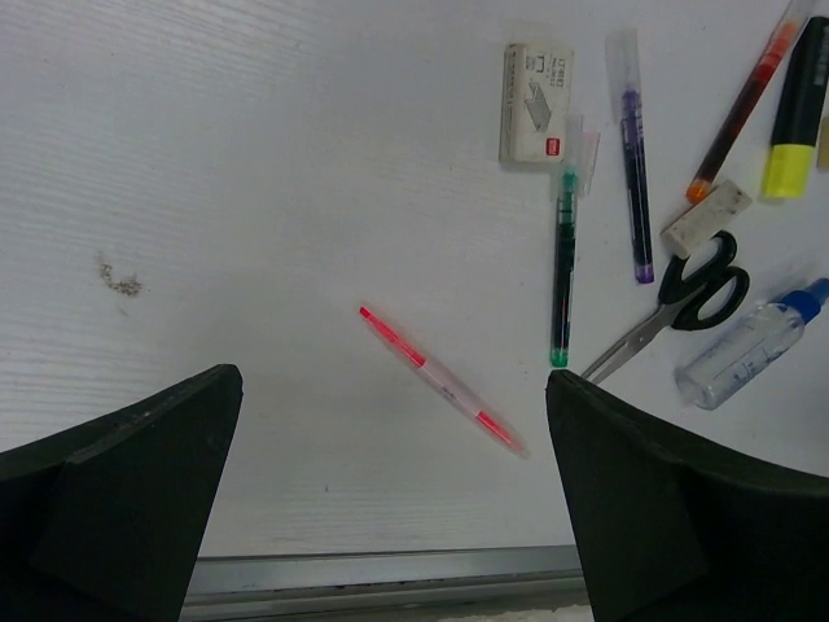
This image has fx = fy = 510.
### In the camera view, which horizontal direction from the gripper is the translucent pink pen at 428,368 in?
A) right
B) left
A

### Which side of the highlighter at 798,110 are the gripper jaws on in the image, right or left?
A) left
B) right
A

### If the robot picked up the highlighter at 798,110, which way would it have to carry it in the image to reach the translucent pink pen at 428,368, down or up?
A) up
B) down
B

